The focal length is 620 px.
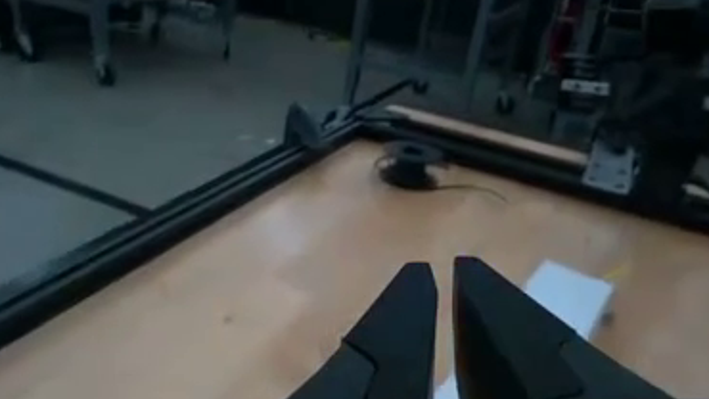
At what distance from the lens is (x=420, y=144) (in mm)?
679

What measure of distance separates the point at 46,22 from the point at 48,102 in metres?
0.969

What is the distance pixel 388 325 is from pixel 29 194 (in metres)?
1.911

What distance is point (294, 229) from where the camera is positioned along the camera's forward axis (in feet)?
1.683

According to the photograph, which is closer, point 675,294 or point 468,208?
point 675,294

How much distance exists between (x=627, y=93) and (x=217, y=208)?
0.358 meters

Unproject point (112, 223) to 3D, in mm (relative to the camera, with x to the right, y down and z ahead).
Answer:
(-641, 63, 1670)

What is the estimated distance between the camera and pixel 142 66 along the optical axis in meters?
3.044

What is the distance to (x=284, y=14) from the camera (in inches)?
156.40

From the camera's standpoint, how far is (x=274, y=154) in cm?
65.6

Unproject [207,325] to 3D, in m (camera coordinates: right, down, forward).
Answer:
(-0.088, 0.075, 0.378)

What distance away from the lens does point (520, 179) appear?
2.287 ft

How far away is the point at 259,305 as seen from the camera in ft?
1.333

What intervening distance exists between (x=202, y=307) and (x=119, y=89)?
2508 millimetres

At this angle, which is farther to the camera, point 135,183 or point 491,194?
point 135,183

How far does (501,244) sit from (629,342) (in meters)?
0.142

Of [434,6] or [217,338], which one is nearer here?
[217,338]

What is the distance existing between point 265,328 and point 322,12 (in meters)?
3.718

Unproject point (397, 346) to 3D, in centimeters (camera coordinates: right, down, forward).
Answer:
(0.5, 1.7, 7.3)

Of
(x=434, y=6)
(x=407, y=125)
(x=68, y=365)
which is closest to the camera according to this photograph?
(x=68, y=365)

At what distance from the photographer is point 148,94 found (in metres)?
2.671

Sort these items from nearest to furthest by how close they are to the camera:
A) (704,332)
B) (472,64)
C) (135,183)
1. (704,332)
2. (135,183)
3. (472,64)

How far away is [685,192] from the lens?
0.655 m
